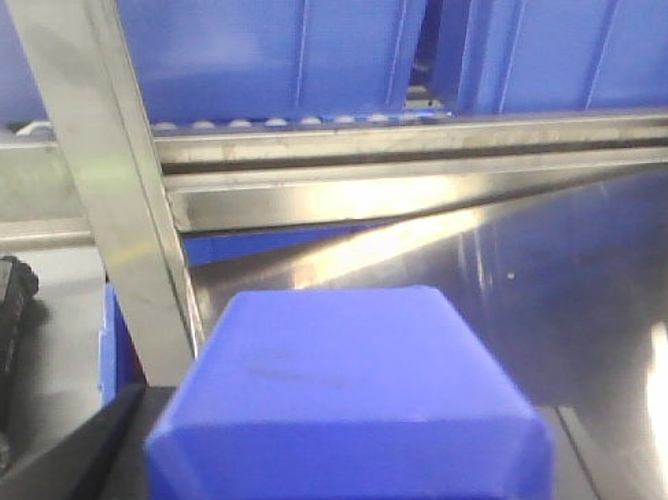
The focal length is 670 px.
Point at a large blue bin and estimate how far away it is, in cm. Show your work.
Location: (349, 459)
Edges: (150, 472), (550, 472)
Apparent size = 550 - 150 = 400 px
Actual size ≈ 4.0 cm
Depth = focal length × actual size / apparent size = 670 × 4.0 / 400 = 6.7 cm
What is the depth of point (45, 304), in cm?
153.8
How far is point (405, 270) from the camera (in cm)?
55.2
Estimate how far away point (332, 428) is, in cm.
7.0
